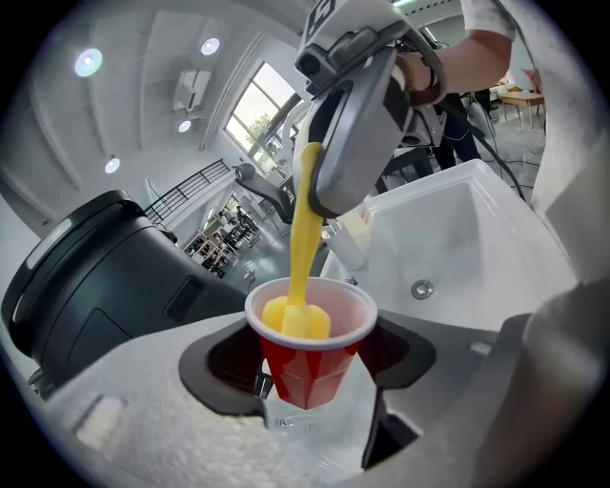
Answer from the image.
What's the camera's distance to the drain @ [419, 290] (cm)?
~31.7 cm.
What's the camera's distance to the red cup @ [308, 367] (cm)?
~6.2 cm.
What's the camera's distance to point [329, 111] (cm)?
~8.7 cm.
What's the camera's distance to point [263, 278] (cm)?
~205.1 cm.
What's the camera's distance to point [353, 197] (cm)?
~6.3 cm.
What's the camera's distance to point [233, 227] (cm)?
~470.3 cm.
